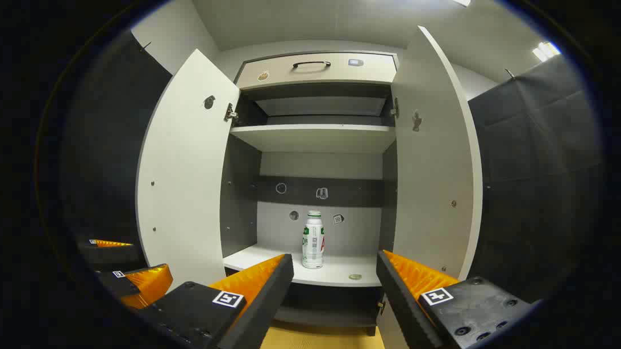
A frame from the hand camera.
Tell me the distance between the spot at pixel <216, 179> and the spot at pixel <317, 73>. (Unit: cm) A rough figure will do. 44
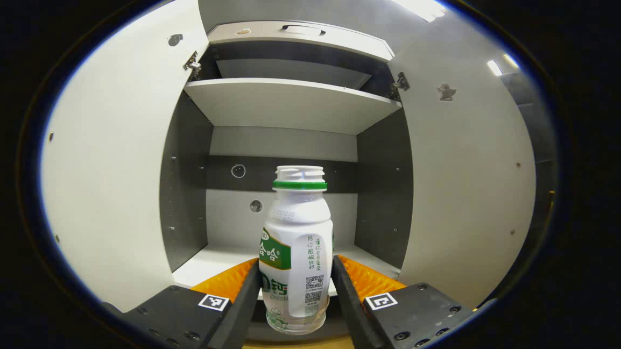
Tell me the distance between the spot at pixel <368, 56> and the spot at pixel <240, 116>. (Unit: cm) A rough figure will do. 41
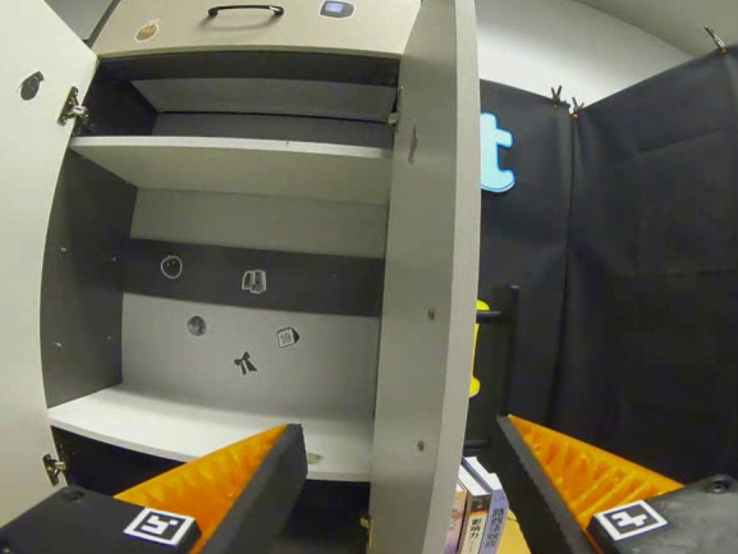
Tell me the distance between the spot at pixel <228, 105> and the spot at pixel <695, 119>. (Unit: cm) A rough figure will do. 109
